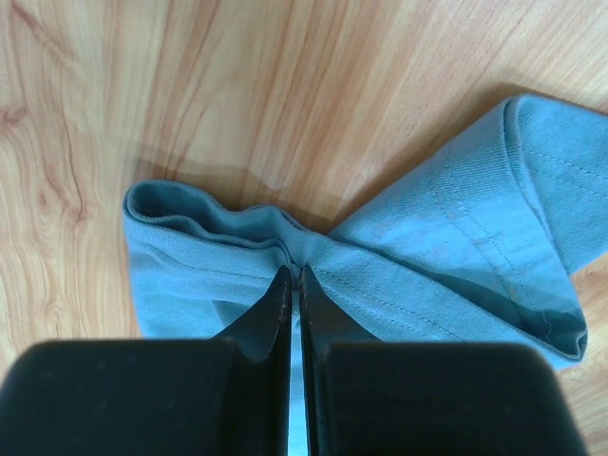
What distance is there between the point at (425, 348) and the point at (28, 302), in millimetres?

Straight line: 238 mm.

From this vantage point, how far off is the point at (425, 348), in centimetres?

Roughly 3.4 cm from the viewpoint.

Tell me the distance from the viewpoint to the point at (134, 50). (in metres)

The point at (134, 50) sits about 0.109 m away.

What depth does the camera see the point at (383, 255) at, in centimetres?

Approximately 14.3 cm.

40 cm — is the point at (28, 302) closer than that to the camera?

Yes.

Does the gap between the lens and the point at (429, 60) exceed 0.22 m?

No.

